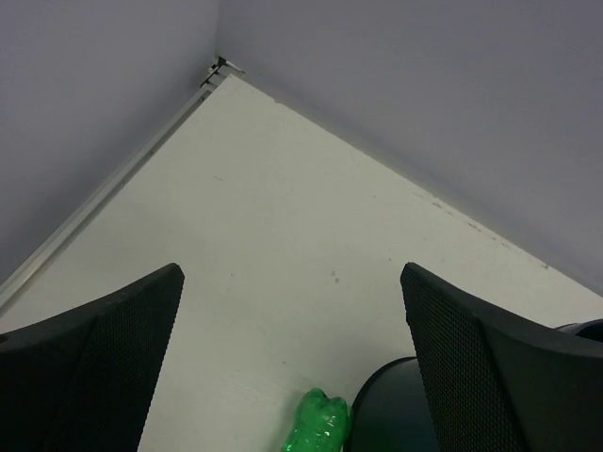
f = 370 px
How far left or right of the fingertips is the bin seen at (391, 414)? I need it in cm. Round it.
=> Right 9 centimeters
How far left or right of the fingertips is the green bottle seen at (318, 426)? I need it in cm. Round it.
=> Right 2 centimeters
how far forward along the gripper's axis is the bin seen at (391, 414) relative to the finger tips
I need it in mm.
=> Approximately 23 millimeters
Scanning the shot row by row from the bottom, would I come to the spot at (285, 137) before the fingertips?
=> No
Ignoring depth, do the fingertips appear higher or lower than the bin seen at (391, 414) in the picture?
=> Higher
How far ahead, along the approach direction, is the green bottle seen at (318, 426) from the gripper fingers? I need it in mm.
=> Approximately 18 millimeters
